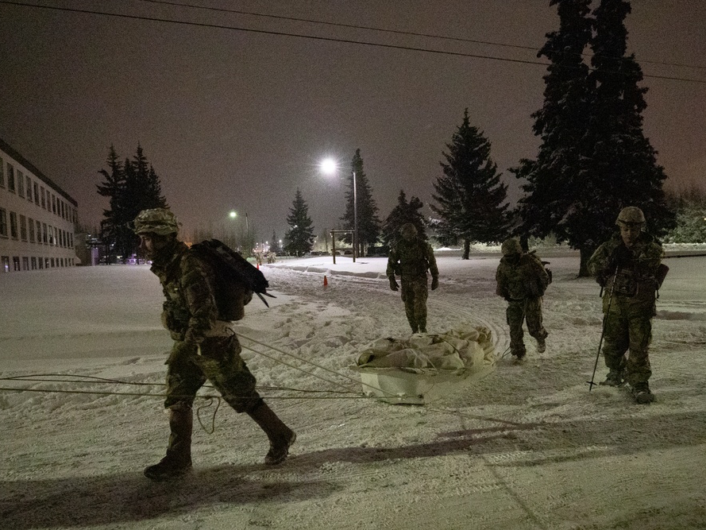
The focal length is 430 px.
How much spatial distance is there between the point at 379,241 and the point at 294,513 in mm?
73313

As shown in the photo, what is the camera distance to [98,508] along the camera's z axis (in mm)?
2871

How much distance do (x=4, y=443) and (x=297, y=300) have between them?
985 centimetres

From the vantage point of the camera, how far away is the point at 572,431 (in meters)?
3.92

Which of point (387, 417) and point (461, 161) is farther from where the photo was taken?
point (461, 161)

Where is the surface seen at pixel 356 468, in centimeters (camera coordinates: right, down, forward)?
(3, 159, 335)

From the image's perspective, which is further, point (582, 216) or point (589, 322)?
point (582, 216)

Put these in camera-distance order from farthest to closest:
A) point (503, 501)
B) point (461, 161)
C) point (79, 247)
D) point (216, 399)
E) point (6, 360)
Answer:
1. point (79, 247)
2. point (461, 161)
3. point (6, 360)
4. point (216, 399)
5. point (503, 501)

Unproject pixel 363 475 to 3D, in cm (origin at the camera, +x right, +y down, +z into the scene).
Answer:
(8, 159, 324)

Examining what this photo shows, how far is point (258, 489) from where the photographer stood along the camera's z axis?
3070 mm

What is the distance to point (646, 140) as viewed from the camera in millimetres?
19839

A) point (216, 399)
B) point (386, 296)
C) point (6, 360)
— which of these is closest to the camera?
point (216, 399)

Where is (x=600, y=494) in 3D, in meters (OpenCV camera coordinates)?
(1.68, 1.56, 2.92)

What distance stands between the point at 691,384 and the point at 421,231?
48677mm

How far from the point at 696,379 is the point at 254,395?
5.34 metres

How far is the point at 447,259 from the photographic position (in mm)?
39766

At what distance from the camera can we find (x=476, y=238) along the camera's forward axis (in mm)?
42497

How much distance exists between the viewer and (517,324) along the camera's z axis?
21.0 ft

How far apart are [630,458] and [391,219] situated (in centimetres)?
5749

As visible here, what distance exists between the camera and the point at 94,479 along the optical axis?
3.23 meters

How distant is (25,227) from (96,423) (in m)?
39.7

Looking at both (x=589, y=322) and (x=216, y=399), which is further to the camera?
(x=589, y=322)

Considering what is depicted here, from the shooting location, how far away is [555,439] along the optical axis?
3752 mm
